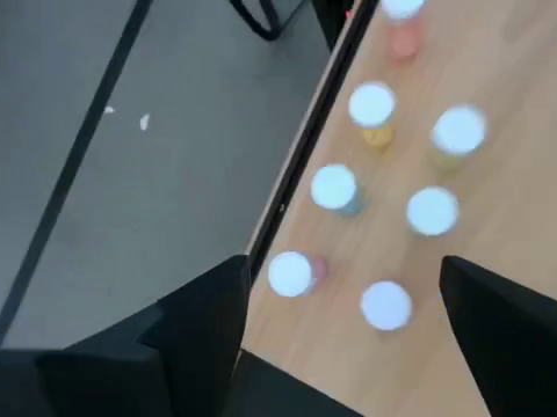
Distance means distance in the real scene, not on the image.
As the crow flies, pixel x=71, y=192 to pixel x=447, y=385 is 1578 mm.
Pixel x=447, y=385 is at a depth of 236 mm.
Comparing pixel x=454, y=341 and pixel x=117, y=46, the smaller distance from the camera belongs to pixel x=454, y=341.
